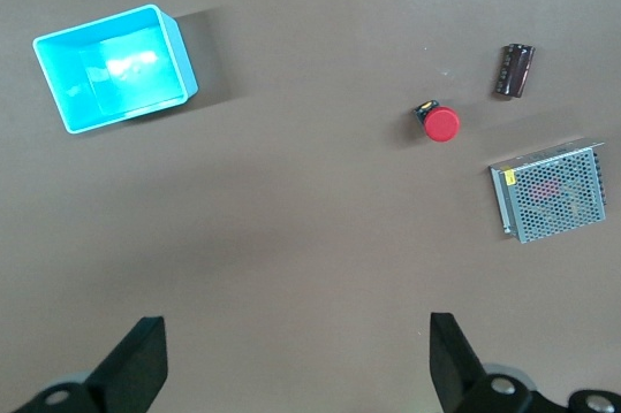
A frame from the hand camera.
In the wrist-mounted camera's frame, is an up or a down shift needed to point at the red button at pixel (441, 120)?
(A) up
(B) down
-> A
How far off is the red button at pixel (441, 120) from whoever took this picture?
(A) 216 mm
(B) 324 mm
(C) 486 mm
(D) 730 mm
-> C
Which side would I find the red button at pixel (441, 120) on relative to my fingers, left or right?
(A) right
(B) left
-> A
